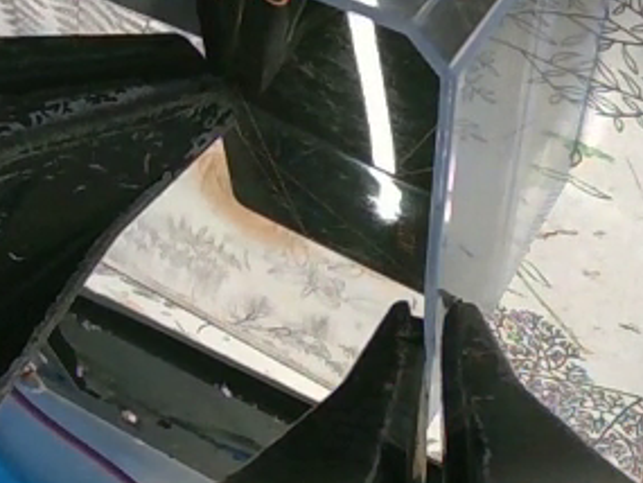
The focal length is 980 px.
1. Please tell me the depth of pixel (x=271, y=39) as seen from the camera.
Approx. 5.8 inches
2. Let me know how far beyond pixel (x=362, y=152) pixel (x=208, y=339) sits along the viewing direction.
Approx. 9.0 inches
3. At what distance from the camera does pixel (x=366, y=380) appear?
Approx. 4.2 inches
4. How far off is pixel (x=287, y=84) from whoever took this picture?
Approx. 6.0 inches
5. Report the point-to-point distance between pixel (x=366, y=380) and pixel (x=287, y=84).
Approx. 2.4 inches
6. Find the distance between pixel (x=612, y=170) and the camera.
Approx. 7.3 inches
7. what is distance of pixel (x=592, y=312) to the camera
Approx. 8.9 inches
